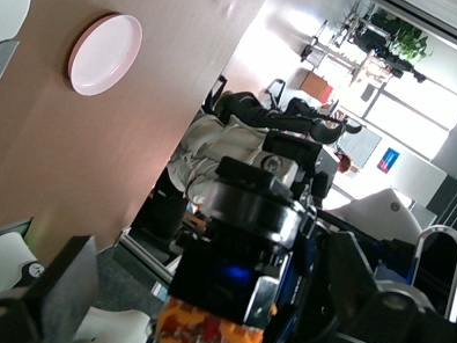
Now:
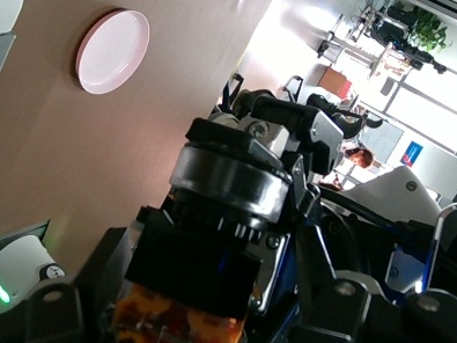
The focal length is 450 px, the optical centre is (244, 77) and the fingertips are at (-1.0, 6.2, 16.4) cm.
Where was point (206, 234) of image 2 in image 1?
[234, 258]
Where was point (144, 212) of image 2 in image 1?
[181, 238]
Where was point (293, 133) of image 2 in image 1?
[301, 166]
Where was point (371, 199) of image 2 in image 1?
[359, 219]
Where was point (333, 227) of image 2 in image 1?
[326, 244]
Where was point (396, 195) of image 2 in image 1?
[381, 215]
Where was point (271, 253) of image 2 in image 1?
[277, 269]
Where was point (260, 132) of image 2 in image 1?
[273, 165]
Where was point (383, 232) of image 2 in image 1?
[369, 249]
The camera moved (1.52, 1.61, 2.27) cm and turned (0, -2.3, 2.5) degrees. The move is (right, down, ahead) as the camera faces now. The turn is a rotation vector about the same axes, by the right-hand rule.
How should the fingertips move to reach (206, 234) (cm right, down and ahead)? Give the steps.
Match in image 1: (234, 258)
Lens distortion: small
Without the rotation = (234, 258) rotated by (0, 2.3, -2.5) degrees = (260, 258)
Parallax in x = 260 − 206 = 54 px
Pixels from centre = 260 − 244 = 16 px
Depth = (focal length × move right − pixels from centre × move ahead) ÷ parallax = (450 × 1.52 − 16 × 2.27) ÷ 54 = (684 − 36.32) ÷ 54 = 647.68 ÷ 54 = 12.0 cm
Right of the camera = (x − centre x) × depth ÷ focal length = (206 − 244) × 12.0 ÷ 450 = -1.0 cm
Down from the camera = (y − centre y) × depth ÷ focal length = (234 − 77) × 12.0 ÷ 450 = 4.2 cm
From the fingertips = (right, down, depth) − fingertips = (-1.0, 4.2, 12.0) − (-1.0, 6.2, 16.4) = (0.0, -2.0, -4.4) cm
Between the fingers? no
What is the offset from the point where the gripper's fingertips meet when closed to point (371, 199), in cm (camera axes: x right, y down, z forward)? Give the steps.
Match in image 1: (359, 219)
Lens distortion: small
Without the rotation = (359, 219) rotated by (0, 2.3, -2.5) degrees = (385, 215)
Parallax in y = 215 − 199 = 16 px
Pixels from centre = 215 − 77 = 138 px
Depth = (focal length × move down − pixels from centre × move ahead) ÷ parallax = (450 × 1.61 − 138 × 2.27) ÷ 16 = (724.5 − 313.26) ÷ 16 = 411.24 ÷ 16 = 25.7 cm
Right of the camera = (x − centre x) × depth ÷ focal length = (371 − 244) × 25.7 ÷ 450 = 7.3 cm
Down from the camera = (y − centre y) × depth ÷ focal length = (199 − 77) × 25.7 ÷ 450 = 7.0 cm
From the fingertips = (right, down, depth) − fingertips = (7.3, 7.0, 25.7) − (-1.0, 6.2, 16.4) = (8.3, 0.8, 9.3) cm
Between the fingers? no
